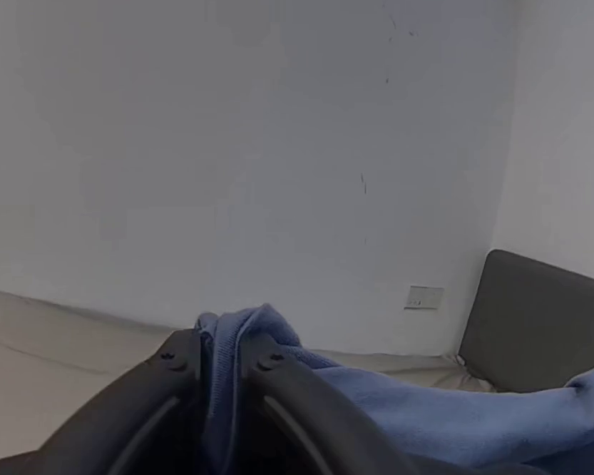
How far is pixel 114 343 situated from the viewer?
45.80 inches

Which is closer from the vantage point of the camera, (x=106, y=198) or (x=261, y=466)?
(x=261, y=466)

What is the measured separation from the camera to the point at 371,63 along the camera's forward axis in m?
1.381

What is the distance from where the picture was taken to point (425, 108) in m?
1.476

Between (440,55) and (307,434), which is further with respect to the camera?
(440,55)

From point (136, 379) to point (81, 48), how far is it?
1.373 metres

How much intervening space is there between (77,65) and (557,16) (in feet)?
6.230

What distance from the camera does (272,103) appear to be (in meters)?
1.312

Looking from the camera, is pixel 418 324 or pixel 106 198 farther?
pixel 418 324

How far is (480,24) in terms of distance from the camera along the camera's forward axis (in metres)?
1.487

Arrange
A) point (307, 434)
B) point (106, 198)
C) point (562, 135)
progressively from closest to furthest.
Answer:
point (307, 434) → point (106, 198) → point (562, 135)

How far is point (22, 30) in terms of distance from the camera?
101.8 cm

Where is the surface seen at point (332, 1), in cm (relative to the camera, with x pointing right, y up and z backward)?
(15.8, 83.6, -129.6)

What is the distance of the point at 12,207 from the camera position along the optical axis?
114.1 cm

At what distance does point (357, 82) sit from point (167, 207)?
31.59 inches

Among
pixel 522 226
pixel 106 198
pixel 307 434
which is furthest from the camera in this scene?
pixel 522 226

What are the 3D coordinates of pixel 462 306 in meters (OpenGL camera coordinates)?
(0.728, -0.318, -1.710)

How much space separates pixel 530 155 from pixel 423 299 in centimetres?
73.7

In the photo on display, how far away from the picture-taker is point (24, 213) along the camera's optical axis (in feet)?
3.798

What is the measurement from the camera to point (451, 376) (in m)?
1.532

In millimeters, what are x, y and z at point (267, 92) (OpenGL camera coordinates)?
(-91, 486, -1301)

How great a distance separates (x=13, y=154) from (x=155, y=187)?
0.516 metres

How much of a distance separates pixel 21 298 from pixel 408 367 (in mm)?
1465
